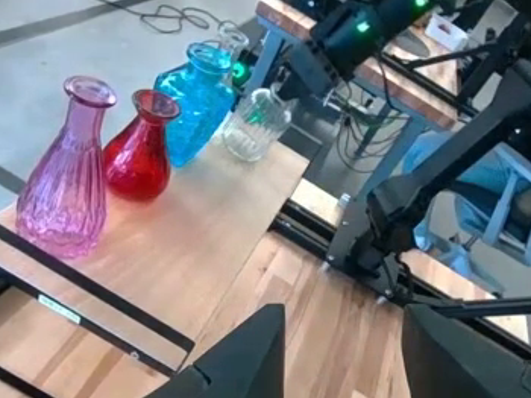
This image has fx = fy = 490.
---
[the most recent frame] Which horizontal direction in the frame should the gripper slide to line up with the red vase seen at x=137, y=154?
left
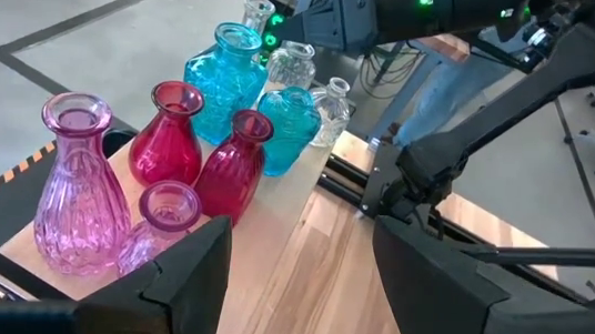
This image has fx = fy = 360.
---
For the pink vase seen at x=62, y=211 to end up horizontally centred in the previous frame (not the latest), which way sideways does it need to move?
right
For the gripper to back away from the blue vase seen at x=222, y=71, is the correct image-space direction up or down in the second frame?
down
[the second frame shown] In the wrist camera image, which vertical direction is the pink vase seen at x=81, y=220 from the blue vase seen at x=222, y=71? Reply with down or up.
down
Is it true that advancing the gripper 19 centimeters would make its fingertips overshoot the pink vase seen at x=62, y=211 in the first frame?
no
